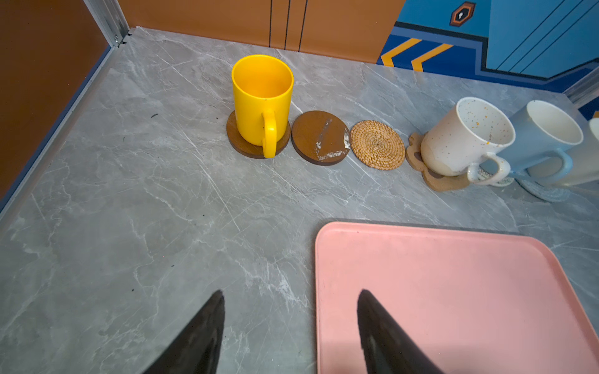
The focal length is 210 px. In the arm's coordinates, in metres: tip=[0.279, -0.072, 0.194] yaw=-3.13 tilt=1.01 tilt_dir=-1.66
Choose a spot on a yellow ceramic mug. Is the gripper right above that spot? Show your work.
Yellow ceramic mug: at (260, 74)
Going straight down, the gripper lands at: (265, 313)
Error right in the picture ≈ -0.028 m
Error up in the picture ≈ 0.280 m
Picture right, in the arm's axes = (cos(yaw), sin(yaw)) = (cos(-3.13), sin(-3.13)) = (-1.000, -0.012)
Picture up, in the arm's axes = (-sin(yaw), cos(yaw)) = (0.012, -1.000)
Move = error right × picture right + error up × picture up = -0.028 × (-1.000, -0.012) + 0.280 × (0.012, -1.000) = (0.031, -0.280) m
Goal = tip + move = (0.279, -0.072) + (0.031, -0.280) = (0.310, -0.352) m
Distance to move = √(0.031² + (-0.280)²) = 0.282 m
Lined up (within 0.02 m)? 0.282 ≥ 0.02, so no
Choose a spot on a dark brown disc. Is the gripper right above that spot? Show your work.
Dark brown disc: at (321, 139)
Going straight down, the gripper lands at: (265, 313)
Error right in the picture ≈ 0.083 m
Error up in the picture ≈ 0.245 m
Picture right, in the arm's axes = (cos(yaw), sin(yaw)) = (cos(-3.13), sin(-3.13)) = (-1.000, -0.012)
Picture up, in the arm's axes = (-sin(yaw), cos(yaw)) = (0.012, -1.000)
Move = error right × picture right + error up × picture up = 0.083 × (-1.000, -0.012) + 0.245 × (0.012, -1.000) = (-0.080, -0.246) m
Goal = tip + move = (0.279, -0.072) + (-0.080, -0.246) = (0.199, -0.318) m
Distance to move = √((-0.080)² + (-0.246)²) = 0.259 m
Lined up (within 0.02 m)? 0.259 ≥ 0.02, so no
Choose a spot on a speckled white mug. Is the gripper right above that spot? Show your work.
Speckled white mug: at (475, 146)
Going straight down, the gripper lands at: (265, 313)
Error right in the picture ≈ 0.281 m
Error up in the picture ≈ 0.189 m
Picture right, in the arm's axes = (cos(yaw), sin(yaw)) = (cos(-3.13), sin(-3.13)) = (-1.000, -0.012)
Picture up, in the arm's axes = (-sin(yaw), cos(yaw)) = (0.012, -1.000)
Move = error right × picture right + error up × picture up = 0.281 × (-1.000, -0.012) + 0.189 × (0.012, -1.000) = (-0.279, -0.192) m
Goal = tip + move = (0.279, -0.072) + (-0.279, -0.192) = (0.000, -0.264) m
Distance to move = √((-0.279)² + (-0.192)²) = 0.339 m
Lined up (within 0.02 m)? 0.339 ≥ 0.02, so no
